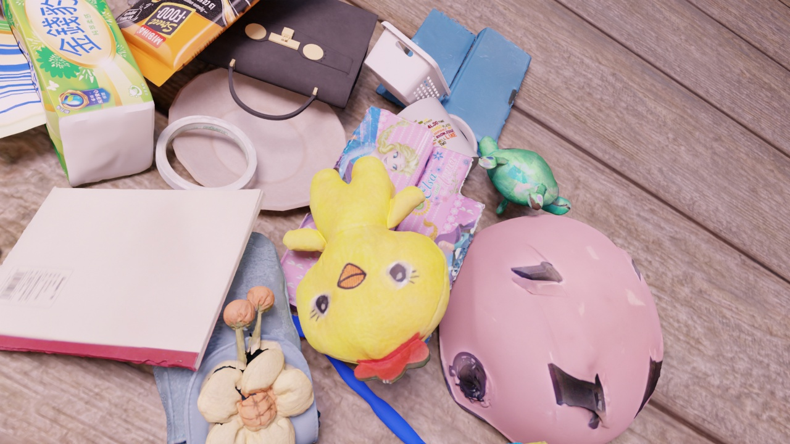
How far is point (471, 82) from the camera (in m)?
0.78
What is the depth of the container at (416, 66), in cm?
67.0
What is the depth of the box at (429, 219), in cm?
56.4
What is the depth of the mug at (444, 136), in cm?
67.9
